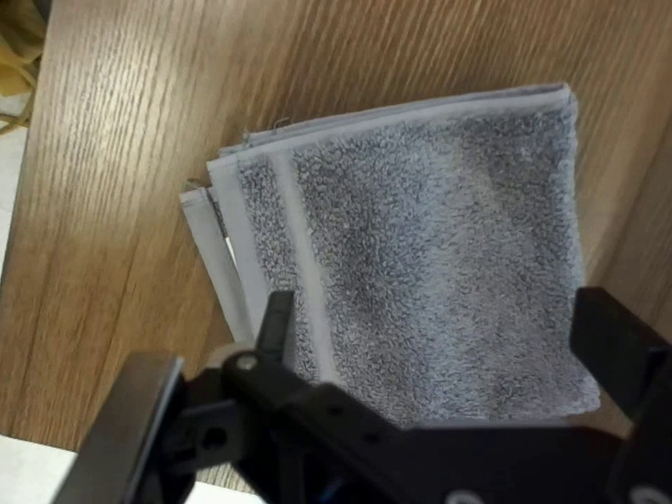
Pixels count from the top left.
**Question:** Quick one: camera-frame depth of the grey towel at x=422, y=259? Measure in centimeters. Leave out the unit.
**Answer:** 25.7

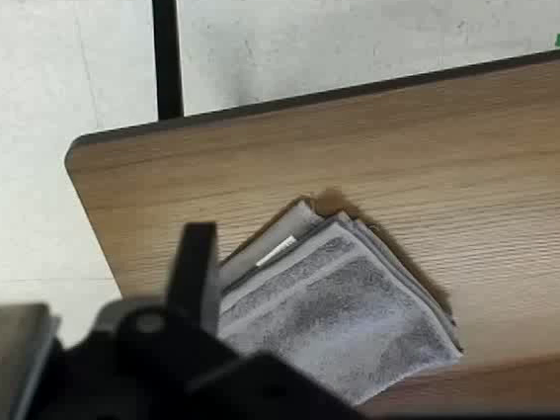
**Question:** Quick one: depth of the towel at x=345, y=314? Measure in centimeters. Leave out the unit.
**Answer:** 57.6

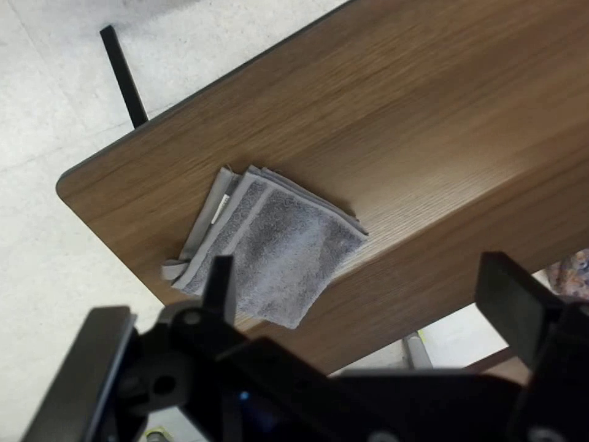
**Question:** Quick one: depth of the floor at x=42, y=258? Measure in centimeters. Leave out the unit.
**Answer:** 127.9

